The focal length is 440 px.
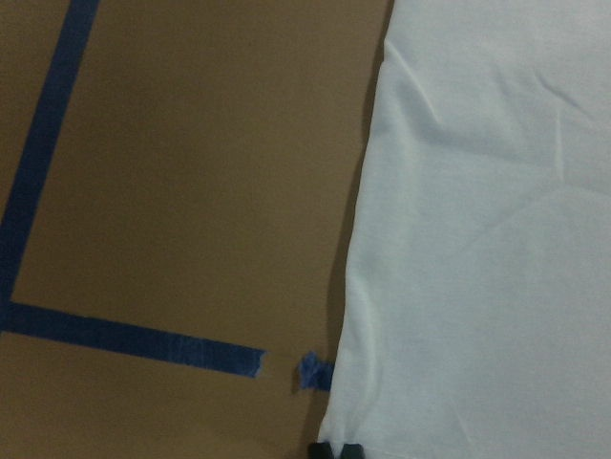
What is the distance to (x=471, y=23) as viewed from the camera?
19.3 cm

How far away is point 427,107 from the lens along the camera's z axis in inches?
7.24

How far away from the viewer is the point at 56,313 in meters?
0.159

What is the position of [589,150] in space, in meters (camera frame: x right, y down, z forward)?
(0.123, -0.035, 0.192)

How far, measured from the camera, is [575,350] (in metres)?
0.181

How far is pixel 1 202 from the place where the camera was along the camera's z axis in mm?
160

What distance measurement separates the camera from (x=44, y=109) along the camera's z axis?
166mm

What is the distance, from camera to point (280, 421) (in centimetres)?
16.6

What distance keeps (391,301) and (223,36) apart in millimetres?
125

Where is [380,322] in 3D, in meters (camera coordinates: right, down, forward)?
(0.029, 0.035, 0.171)

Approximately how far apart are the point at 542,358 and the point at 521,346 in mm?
10

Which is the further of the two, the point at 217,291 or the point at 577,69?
the point at 577,69

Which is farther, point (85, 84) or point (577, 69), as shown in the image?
point (577, 69)

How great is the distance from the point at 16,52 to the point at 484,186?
0.190 m

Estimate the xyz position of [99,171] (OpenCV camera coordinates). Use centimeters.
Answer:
(-7.7, -2.3, 16.7)

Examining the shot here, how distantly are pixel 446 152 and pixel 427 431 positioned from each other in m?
0.111

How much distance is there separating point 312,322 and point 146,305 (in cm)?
6.2

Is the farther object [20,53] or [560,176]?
[560,176]

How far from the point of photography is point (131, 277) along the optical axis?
16.4 centimetres

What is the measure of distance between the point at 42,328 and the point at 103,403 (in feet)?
0.112

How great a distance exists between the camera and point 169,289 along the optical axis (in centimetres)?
16.5
